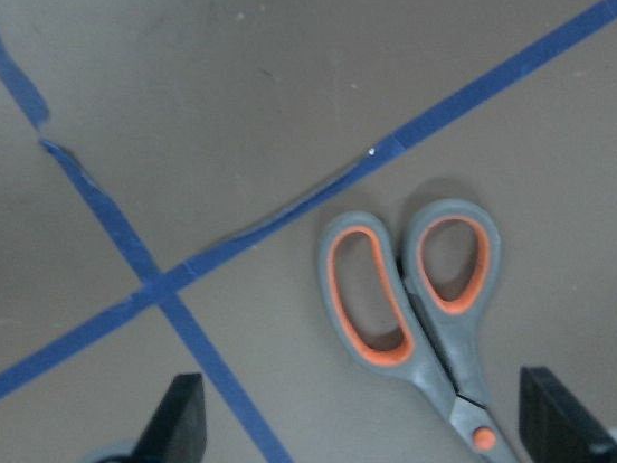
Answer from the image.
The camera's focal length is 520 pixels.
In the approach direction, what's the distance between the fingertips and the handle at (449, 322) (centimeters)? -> 6.1 centimeters
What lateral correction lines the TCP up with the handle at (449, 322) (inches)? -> Right: 1.7 inches
